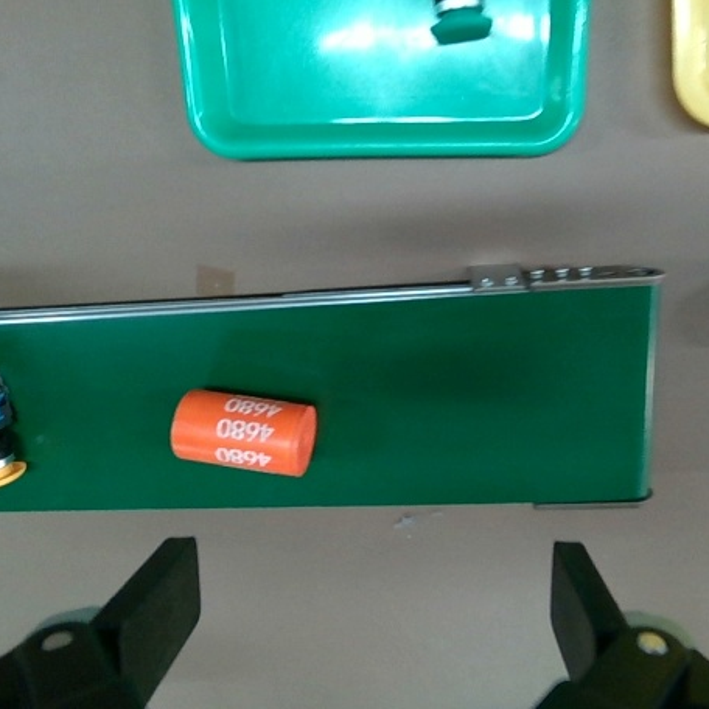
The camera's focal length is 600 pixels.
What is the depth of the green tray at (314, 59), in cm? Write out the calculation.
True size: about 25.0 cm
Edges: (181, 61), (585, 61)
Apparent size = 585 - 181 = 404 px
Distance from the camera = focal length * true size / apparent size = 600 * 25.0 / 404 = 37.1 cm
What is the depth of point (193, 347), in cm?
39.4
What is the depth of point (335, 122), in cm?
40.2
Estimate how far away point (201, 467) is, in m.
0.423
